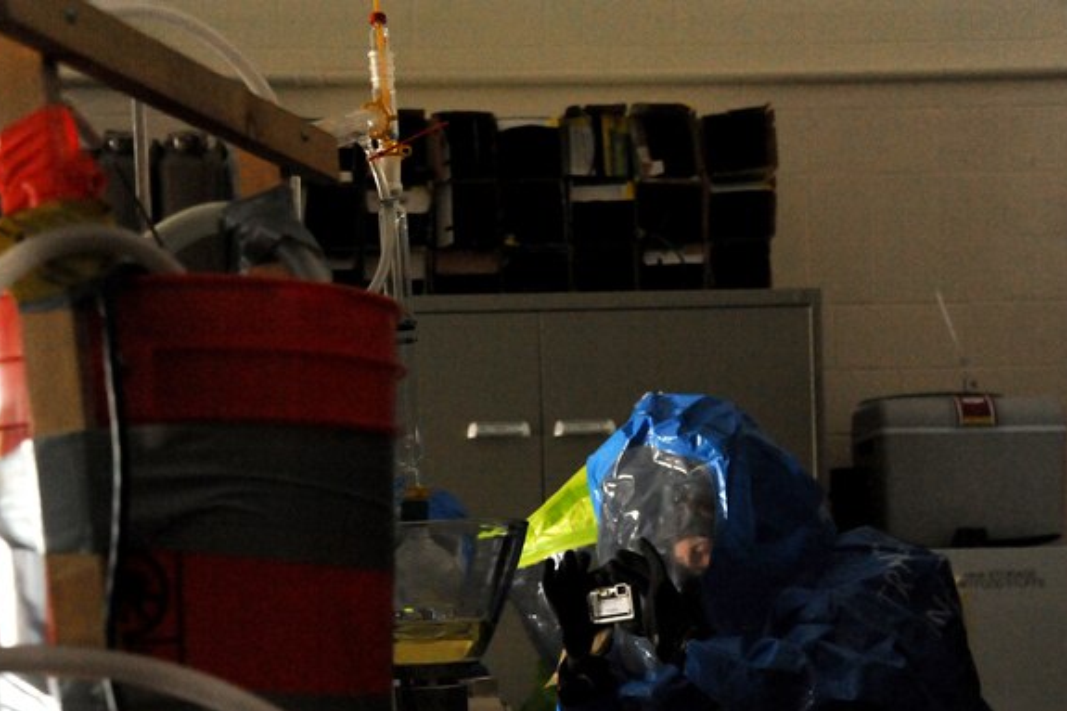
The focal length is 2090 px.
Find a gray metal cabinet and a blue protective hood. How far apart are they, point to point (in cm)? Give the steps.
Gray metal cabinet: pixel (589, 387), depth ≈ 445.4 cm
Blue protective hood: pixel (741, 498), depth ≈ 295.1 cm
Gap in the image plane ≈ 31.3 cm
Depth gap = 445.4 - 295.1 = 150.3 cm
Total distance = sqrt(gap in the image plane^2 + depth gap^2) = sqrt(31.3^2 + 150.3^2) = 153.5 cm
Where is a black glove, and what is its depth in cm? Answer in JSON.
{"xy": [659, 600], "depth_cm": 289.9}
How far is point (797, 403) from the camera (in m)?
4.44
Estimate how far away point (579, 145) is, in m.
4.55
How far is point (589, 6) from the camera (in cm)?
503.6
